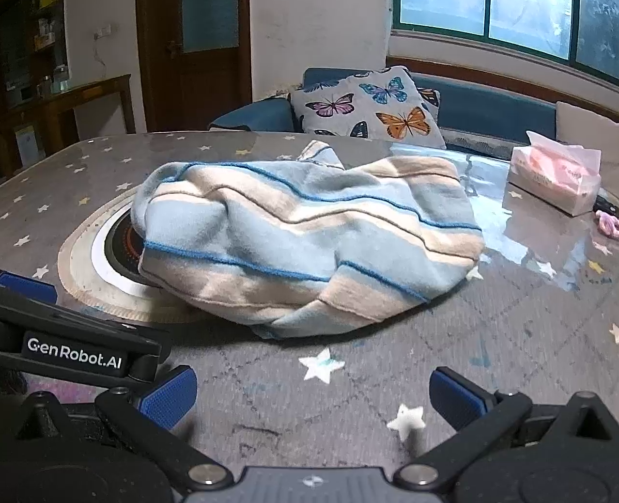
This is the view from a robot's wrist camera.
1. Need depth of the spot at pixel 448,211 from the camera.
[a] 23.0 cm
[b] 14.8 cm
a
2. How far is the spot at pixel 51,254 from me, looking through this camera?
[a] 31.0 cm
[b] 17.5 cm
a
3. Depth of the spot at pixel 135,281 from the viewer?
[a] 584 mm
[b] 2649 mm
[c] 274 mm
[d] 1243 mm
c
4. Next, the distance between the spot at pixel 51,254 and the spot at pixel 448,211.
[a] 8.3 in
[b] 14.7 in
b
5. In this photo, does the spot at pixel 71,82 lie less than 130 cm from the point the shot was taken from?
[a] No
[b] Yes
a
